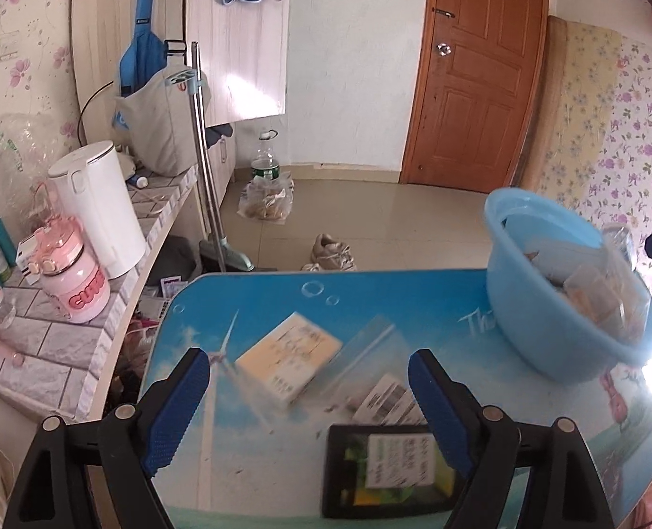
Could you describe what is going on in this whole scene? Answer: Two black gripper jaws with blue pads reach over a table with a blue, sea-themed top, where a small box, clear plastic bags and a dark flat item with a white label are lying. A light blue basin holding plastic bags sits at the right, and a tiled counter on the left holds a white jug-like container and a pink bottle. Behind them are a pair of shoes on the floor, a large bottle and a closed reddish-brown door.
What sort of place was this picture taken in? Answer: A lived-in room in a home
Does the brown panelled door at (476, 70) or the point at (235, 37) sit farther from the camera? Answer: That's the brown panelled door.
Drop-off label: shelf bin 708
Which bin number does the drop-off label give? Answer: Bin 708
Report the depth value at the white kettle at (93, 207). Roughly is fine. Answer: About 29 centimeters from the camera.
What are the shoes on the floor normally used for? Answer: They are worn on the feet to protect them while walking.
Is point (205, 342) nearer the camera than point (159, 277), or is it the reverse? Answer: Point (205, 342) is nearer the lens.
